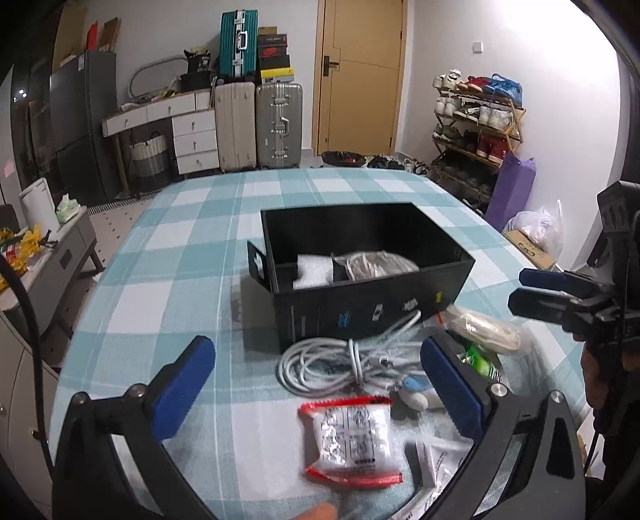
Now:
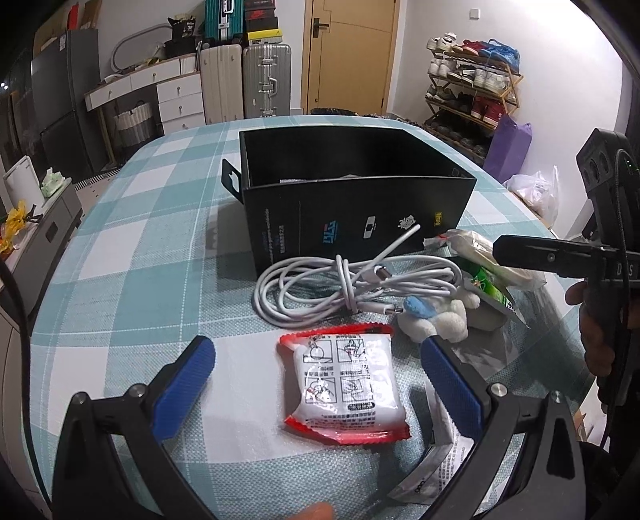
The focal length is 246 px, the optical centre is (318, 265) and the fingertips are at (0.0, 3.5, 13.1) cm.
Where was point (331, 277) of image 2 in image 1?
[344, 356]
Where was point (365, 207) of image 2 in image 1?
[373, 297]
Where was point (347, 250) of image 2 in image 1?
[358, 331]
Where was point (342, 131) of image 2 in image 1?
[356, 210]
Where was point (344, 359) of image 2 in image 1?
[353, 426]
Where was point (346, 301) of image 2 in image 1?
[355, 379]
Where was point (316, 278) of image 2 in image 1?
[331, 357]
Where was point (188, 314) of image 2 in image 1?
[220, 381]
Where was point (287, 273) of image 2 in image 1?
[307, 351]
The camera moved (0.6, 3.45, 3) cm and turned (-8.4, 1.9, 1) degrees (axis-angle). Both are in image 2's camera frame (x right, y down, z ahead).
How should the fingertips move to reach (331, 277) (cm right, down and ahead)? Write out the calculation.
Match in image 1: (344, 356)
Lens distortion: too large to triangulate
Depth ≈ 15.9 cm
Right of the camera = (x - centre x) * depth / focal length = (331 - 318) * 15.9 / 246 = 0.8 cm
Down from the camera = (y - centre y) * depth / focal length = (277 - 265) * 15.9 / 246 = 0.8 cm
From the fingertips = (right, down, depth) - fingertips = (0.8, 0.8, 15.9) - (0.0, 3.5, 13.1) = (0.8, -2.7, 2.8) cm
Would closing now pinch that exact spot? no
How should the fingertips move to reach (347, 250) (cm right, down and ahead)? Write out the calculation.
Match in image 1: (358, 331)
Lens distortion: small
Corrected for the turn = (358, 331) rotated by (8.4, -1.9, -1) degrees = (349, 293)
Parallax in y = 293 - 250 = 43 px
Pixels from centre = 293 - 265 = 28 px
Depth = (focal length * move down - pixels from centre * move ahead) / parallax = (246 * 3.45 - 28 * 3) / 43 = (848.7 - 84) / 43 = 764.7 / 43 = 17.8 cm
Right of the camera = (x - centre x) * depth / focal length = (347 - 318) * 17.8 / 246 = 2.1 cm
Down from the camera = (y - centre y) * depth / focal length = (250 - 265) * 17.8 / 246 = -1.1 cm
From the fingertips = (right, down, depth) - fingertips = (2.1, -1.1, 17.8) - (0.0, 3.5, 13.1) = (2.1, -4.6, 4.7) cm
Would closing now pinch that exact spot? no
